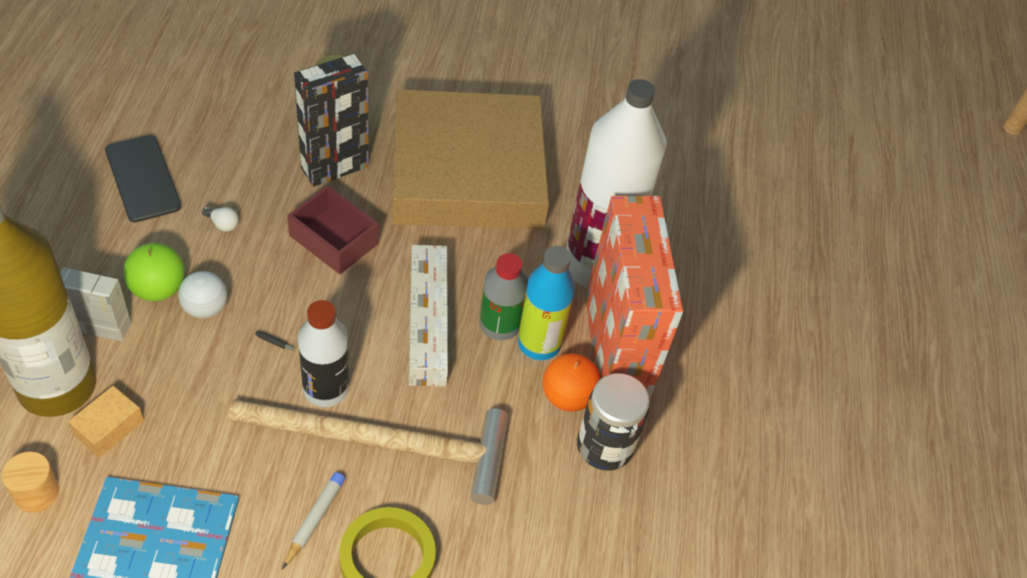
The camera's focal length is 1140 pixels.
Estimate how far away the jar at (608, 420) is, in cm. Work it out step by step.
Actual size ~ 6.5 cm
Endpoints: (584, 412), (641, 431)
Apparent size = sqrt((641 - 584)**2 + (431 - 412)**2) = 60 px
Depth = focal length * actual size / apparent size = 1140 * 6.5 / 60 = 123.5 cm
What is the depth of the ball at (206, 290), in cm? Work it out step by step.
Actual size ~ 5.5 cm
Endpoints: (186, 311), (219, 278)
Apparent size = sqrt((219 - 186)**2 + (311 - 278)**2) = 47 px
Depth = focal length * actual size / apparent size = 1140 * 5.5 / 47 = 133.4 cm
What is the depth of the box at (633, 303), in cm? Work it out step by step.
Actual size ~ 20.6 cm
Endpoints: (616, 373), (660, 198)
Apparent size = sqrt((660 - 616)**2 + (373 - 198)**2) = 180 px
Depth = focal length * actual size / apparent size = 1140 * 20.6 / 180 = 130.5 cm
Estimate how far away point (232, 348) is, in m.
1.361
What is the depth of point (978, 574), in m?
1.281
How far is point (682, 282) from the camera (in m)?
1.491
